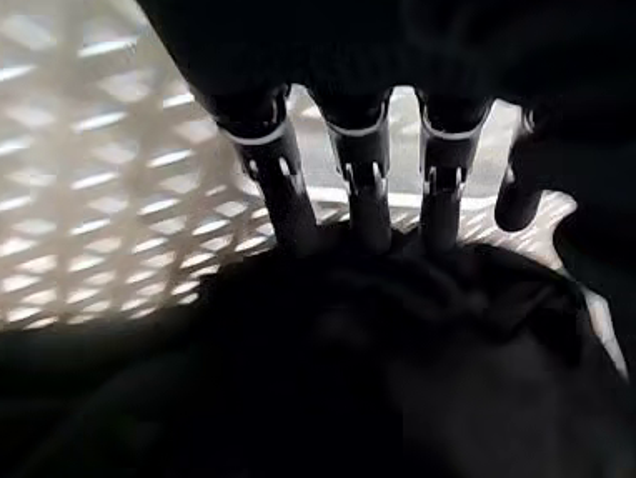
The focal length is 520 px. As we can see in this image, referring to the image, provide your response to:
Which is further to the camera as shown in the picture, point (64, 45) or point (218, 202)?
point (218, 202)

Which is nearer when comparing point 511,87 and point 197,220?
point 511,87

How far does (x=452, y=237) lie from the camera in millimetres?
165

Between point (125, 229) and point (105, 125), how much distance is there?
0.04m

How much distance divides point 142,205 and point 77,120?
0.04m

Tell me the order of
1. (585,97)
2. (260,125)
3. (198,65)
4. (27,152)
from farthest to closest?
1. (27,152)
2. (260,125)
3. (198,65)
4. (585,97)

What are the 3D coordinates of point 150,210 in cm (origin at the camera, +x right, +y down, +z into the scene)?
(-5.6, -0.9, 19.7)

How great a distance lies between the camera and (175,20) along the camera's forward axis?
78 mm

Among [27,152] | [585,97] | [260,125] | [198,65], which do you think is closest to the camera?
[585,97]

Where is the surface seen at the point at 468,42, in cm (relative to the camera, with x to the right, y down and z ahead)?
(1.8, -2.4, 6.4)

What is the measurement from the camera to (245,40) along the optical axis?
0.08 meters

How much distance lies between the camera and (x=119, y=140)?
0.17 metres

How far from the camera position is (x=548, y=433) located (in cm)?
19.9

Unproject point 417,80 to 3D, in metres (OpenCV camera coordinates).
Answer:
(0.014, -0.022, 0.077)

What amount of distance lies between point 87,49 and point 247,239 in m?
0.10

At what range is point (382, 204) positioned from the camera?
15.7 cm

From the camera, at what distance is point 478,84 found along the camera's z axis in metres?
0.07

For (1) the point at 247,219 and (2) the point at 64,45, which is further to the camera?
(1) the point at 247,219

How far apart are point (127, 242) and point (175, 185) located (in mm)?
30

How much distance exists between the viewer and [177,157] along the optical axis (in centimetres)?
18.5

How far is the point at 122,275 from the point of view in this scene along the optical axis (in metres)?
0.21

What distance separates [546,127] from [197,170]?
141 millimetres
